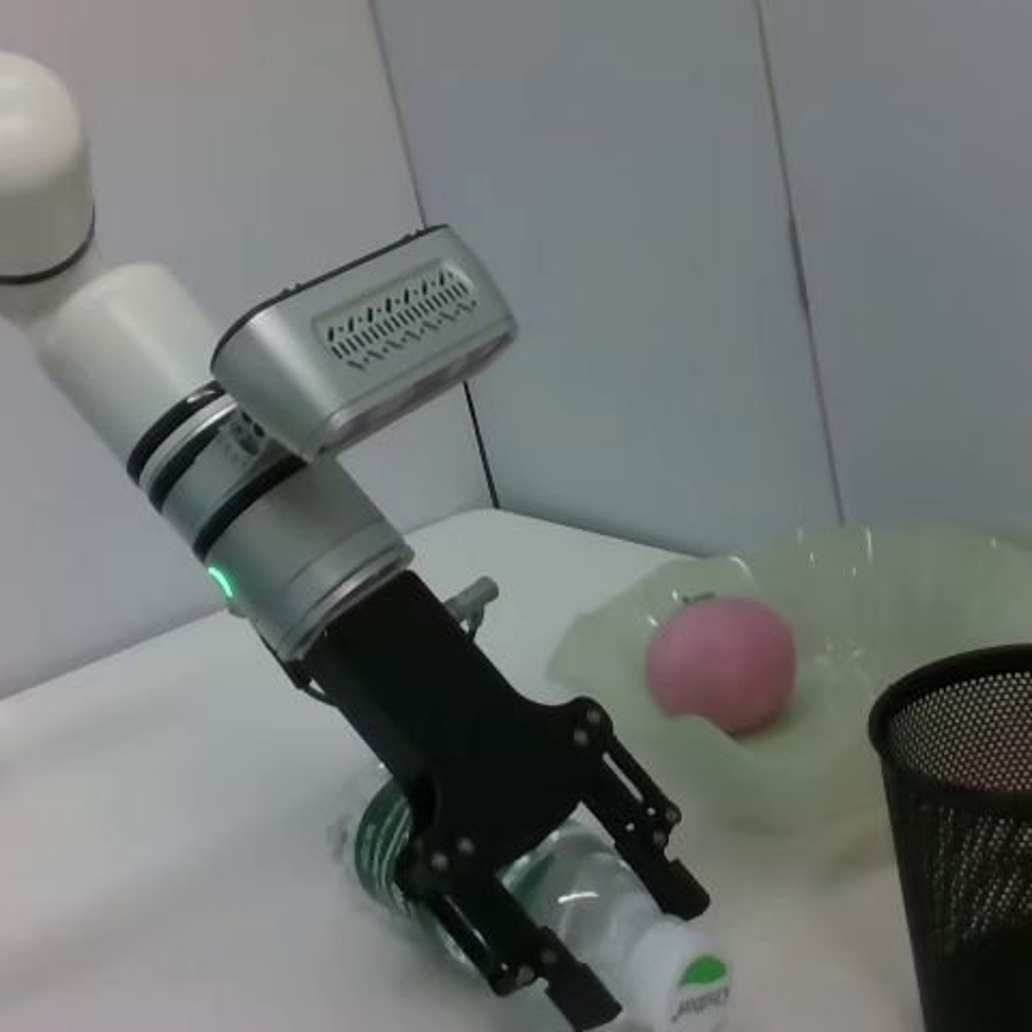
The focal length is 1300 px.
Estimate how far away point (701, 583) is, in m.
0.658
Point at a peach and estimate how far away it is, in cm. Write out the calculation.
Position in the image: (721, 665)
Edge pixels: (652, 638), (795, 685)
Apparent size = √((795 - 652)² + (685 - 638)²) = 151 px
Actual size ≈ 6.6 cm
Depth = focal length · actual size / apparent size = 1300 · 6.6 / 151 = 56.8 cm
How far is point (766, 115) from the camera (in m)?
0.639
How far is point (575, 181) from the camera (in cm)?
80.0
